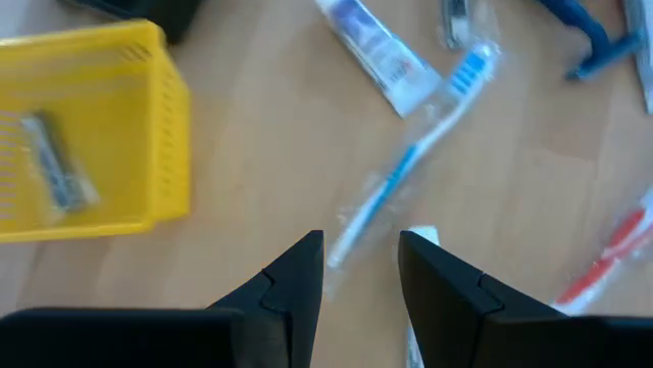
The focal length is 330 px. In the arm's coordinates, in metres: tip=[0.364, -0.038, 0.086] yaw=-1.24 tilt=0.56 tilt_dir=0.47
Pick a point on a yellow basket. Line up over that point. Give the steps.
Yellow basket: pixel (94, 76)
Where the gripper would land: (360, 249)
Error right in the image ~ -0.166 m
Error up in the image ~ 0.108 m
Image right, in the arm's axes = (cos(yaw), sin(yaw)) = (cos(-1.24), sin(-1.24)) = (0.325, -0.946)
Image up, in the arm's axes = (-sin(yaw), cos(yaw)) = (0.946, 0.325)
Move = error right * image right + error up * image up = -0.166 * (0.325, -0.946) + 0.108 * (0.946, 0.325) = (0.048, 0.192) m
Goal = tip + move = (0.364, -0.038) + (0.048, 0.192) = (0.412, 0.154) m
Distance to move = sqrt(0.048**2 + 0.192**2) = 0.198 m
Lined up before the move (within 0.02 m)? 0.198 >= 0.02, so no
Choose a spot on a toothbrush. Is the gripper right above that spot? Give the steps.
Toothbrush: pixel (474, 71)
Where the gripper would land: (360, 249)
Error right in the image ~ 0.073 m
Error up in the image ~ 0.109 m
Image right, in the arm's axes = (cos(yaw), sin(yaw)) = (cos(-1.24), sin(-1.24)) = (0.325, -0.946)
Image up, in the arm's axes = (-sin(yaw), cos(yaw)) = (0.946, 0.325)
Move = error right * image right + error up * image up = 0.073 * (0.325, -0.946) + 0.109 * (0.946, 0.325) = (0.127, -0.034) m
Goal = tip + move = (0.364, -0.038) + (0.127, -0.034) = (0.491, -0.072) m
Distance to move = sqrt(0.127**2 + (-0.034)**2) = 0.131 m
Lined up (within 0.02 m)? 0.131 >= 0.02, so no
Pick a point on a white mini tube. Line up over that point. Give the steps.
White mini tube: pixel (404, 76)
Where the gripper would land: (360, 249)
Error right in the image ~ 0.030 m
Error up in the image ~ 0.108 m
Image right, in the arm's axes = (cos(yaw), sin(yaw)) = (cos(-1.24), sin(-1.24)) = (0.325, -0.946)
Image up, in the arm's axes = (-sin(yaw), cos(yaw)) = (0.946, 0.325)
Move = error right * image right + error up * image up = 0.030 * (0.325, -0.946) + 0.108 * (0.946, 0.325) = (0.112, 0.007) m
Goal = tip + move = (0.364, -0.038) + (0.112, 0.007) = (0.476, -0.031) m
Distance to move = sqrt(0.112**2 + 0.007**2) = 0.112 m
Lined up before the move (within 0.02 m)? 0.112 >= 0.02, so no
